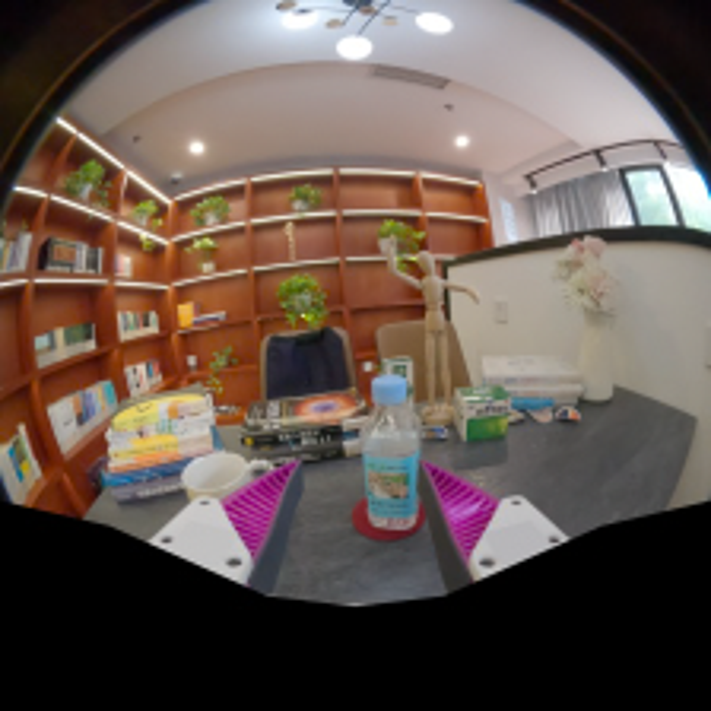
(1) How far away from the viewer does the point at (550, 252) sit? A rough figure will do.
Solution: 27 inches.
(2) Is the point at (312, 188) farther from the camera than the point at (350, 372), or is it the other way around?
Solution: The farther one is the point at (312, 188).
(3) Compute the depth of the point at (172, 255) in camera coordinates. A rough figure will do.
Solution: Depth: 80 inches.
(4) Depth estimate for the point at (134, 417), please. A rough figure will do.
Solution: Its depth is about 14 inches.
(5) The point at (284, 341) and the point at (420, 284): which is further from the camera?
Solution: The point at (284, 341) is more distant.
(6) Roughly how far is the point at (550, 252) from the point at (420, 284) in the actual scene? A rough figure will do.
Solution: Estimated: 23 inches.
